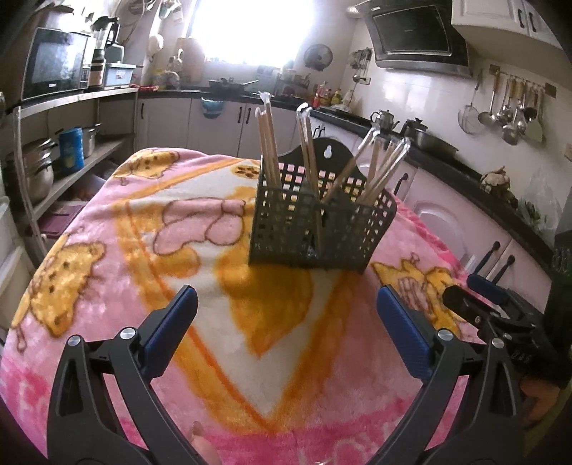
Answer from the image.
Range to the black counter seen at x=465, y=167? (Unit: m) Just the number.
0.816
Going by depth from the camera, is the spot at pixel x=238, y=59 the nearer one relative to the spot at pixel x=255, y=217? (yes/no)
no
From the camera, how far is the spot at pixel x=302, y=200? (Unit: m) Just the number.
0.239
Next: the spot at pixel x=337, y=269 or the dark perforated utensil basket seen at x=322, y=228, which is closer to the camera?
dark perforated utensil basket seen at x=322, y=228
Measured from the camera, is the pink cartoon blanket seen at x=107, y=250 farther than the spot at pixel x=405, y=270? (yes/no)
no
The spot at pixel x=431, y=265 — depth? (Unit: m) Just the number.
0.368
What's the length of the vector from the pink cartoon blanket seen at x=107, y=250 to the dark perforated utensil basket seen at x=322, y=228? (Unit: m) Just the number.
0.288
i need the depth for the spot at pixel x=240, y=114
(Unit: m) Just the number.
1.445
